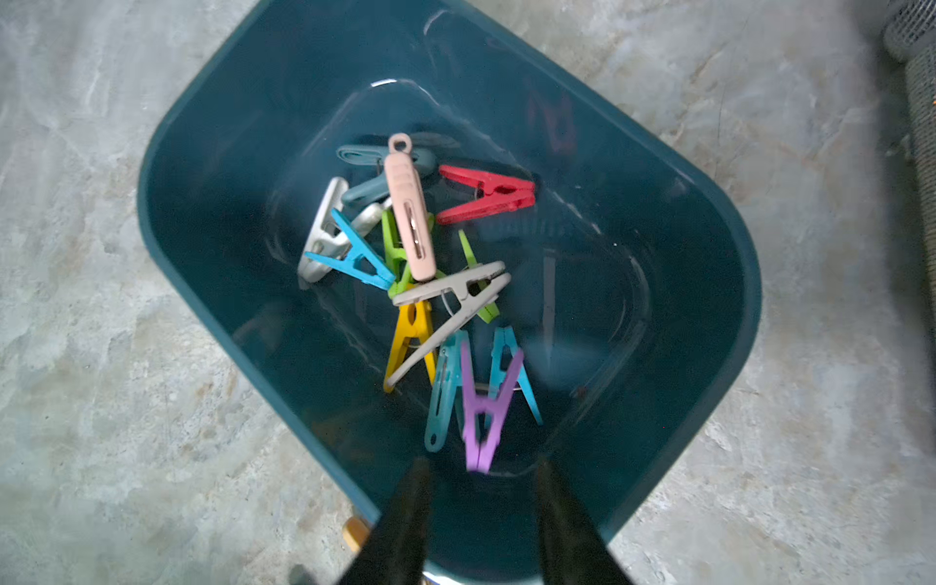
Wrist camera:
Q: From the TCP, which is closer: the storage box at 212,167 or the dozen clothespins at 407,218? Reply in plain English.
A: Of the two candidates, the storage box at 212,167 and the dozen clothespins at 407,218, the one nearest the TCP is the dozen clothespins.
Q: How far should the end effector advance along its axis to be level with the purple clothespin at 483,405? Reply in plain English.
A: The remaining forward travel before the fingers are even with the purple clothespin at 483,405 is 5.6 centimetres.
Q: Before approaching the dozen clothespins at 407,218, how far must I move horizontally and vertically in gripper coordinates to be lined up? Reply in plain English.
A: The sideways and vertical offset from the gripper's axis to the dozen clothespins at 407,218 is 3.4 centimetres to the left and 4.3 centimetres up.
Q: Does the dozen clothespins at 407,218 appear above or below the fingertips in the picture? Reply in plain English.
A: In the picture, the dozen clothespins at 407,218 is above the fingertips.
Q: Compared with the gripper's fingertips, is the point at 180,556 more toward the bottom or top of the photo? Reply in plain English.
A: The point at 180,556 is nearer the bottom of the photo than the gripper's fingertips.
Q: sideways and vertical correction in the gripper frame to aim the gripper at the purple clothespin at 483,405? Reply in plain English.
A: Aligning the claw with the purple clothespin at 483,405 in the gripper's frame takes 0.5 centimetres to the right and 3.0 centimetres down.
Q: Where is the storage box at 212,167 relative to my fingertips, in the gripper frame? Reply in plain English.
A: Using the gripper's own axes, the move from the fingertips to the storage box at 212,167 is 14.4 centimetres to the left, 6.3 centimetres up and 12.5 centimetres forward.
